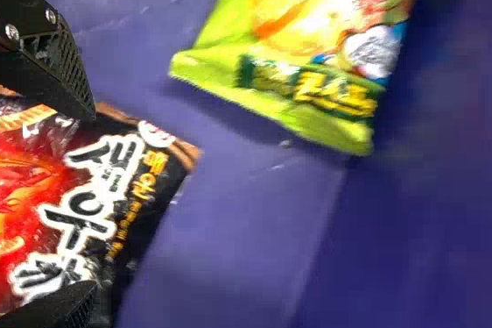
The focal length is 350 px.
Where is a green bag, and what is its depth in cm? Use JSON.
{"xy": [304, 70], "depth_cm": 25.3}
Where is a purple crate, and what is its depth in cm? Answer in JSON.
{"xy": [226, 254], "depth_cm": 28.8}
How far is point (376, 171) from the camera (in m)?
0.261
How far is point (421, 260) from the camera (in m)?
0.195
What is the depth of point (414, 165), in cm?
22.5
